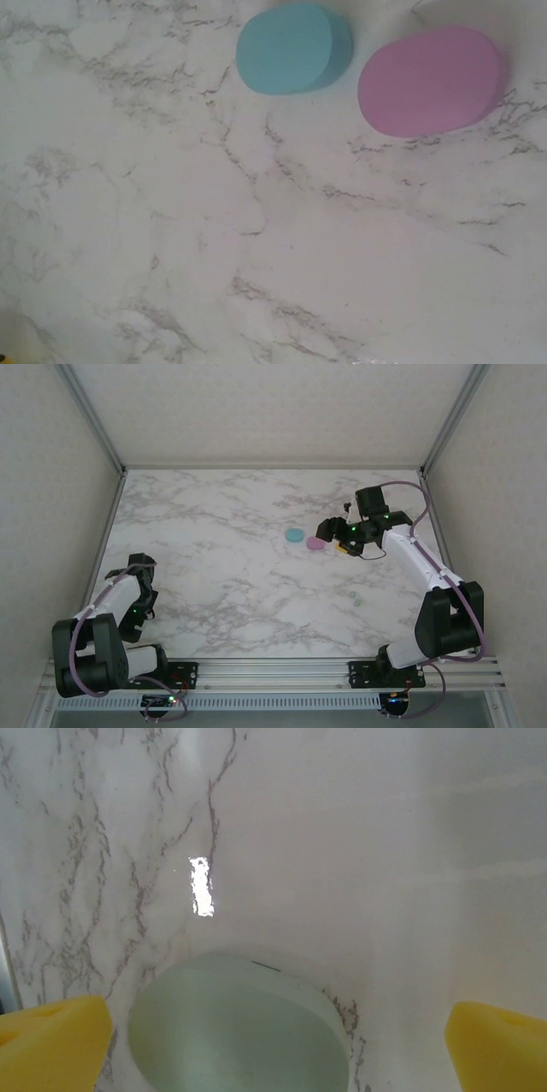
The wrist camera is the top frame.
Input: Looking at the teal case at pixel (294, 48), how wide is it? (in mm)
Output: approximately 41 millimeters
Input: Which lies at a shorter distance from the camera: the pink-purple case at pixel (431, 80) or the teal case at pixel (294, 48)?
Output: the pink-purple case
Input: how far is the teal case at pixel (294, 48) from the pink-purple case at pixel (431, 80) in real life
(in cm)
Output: approximately 7.0 centimeters
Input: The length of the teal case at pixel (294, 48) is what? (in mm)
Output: approximately 60 millimeters
